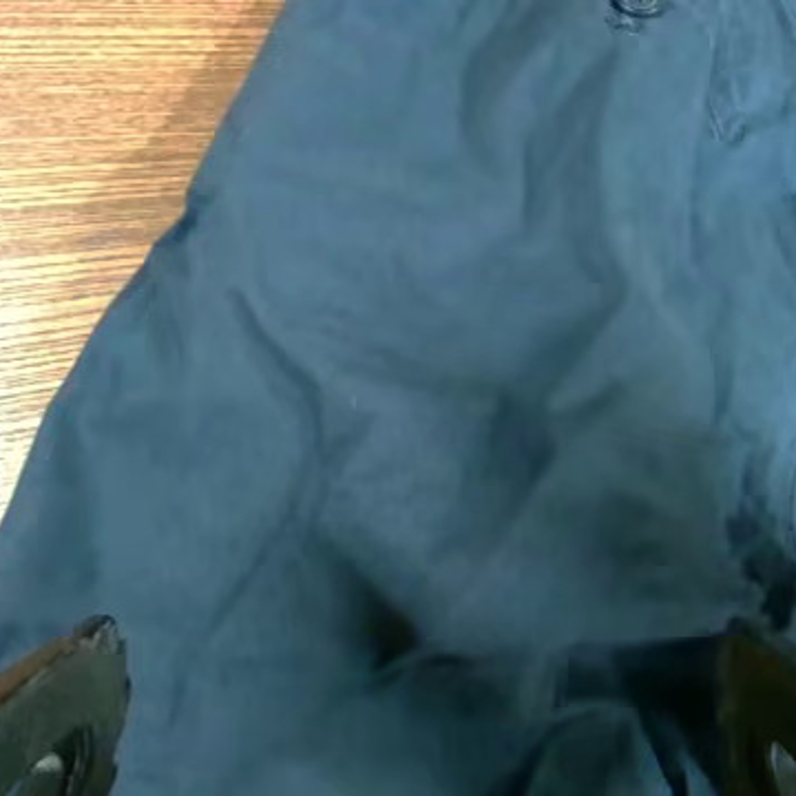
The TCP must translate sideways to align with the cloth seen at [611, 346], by 59 millimetres right.
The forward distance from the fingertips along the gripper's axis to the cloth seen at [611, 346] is 143 millimetres.
